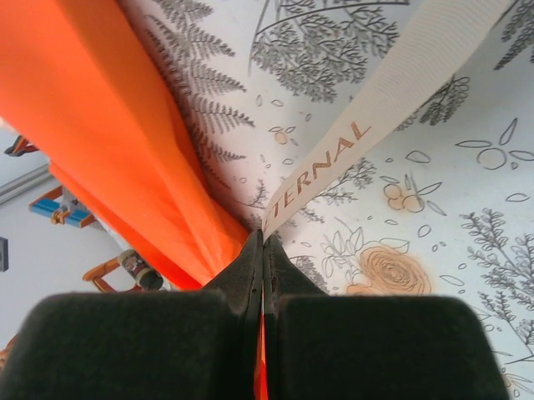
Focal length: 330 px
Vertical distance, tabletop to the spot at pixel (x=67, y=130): 59 millimeters
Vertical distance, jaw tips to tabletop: 44 millimeters
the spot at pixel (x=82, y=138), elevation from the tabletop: 56 millimeters
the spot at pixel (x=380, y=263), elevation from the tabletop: 0 millimeters
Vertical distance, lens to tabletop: 110 millimeters
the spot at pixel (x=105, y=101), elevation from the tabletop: 42 millimeters
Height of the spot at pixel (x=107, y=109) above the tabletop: 42 millimeters
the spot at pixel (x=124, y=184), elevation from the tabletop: 51 millimeters
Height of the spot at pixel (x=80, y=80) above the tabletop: 45 millimeters
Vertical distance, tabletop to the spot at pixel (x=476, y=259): 0 millimeters
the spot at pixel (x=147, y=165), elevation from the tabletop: 39 millimeters
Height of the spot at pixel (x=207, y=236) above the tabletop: 34 millimeters
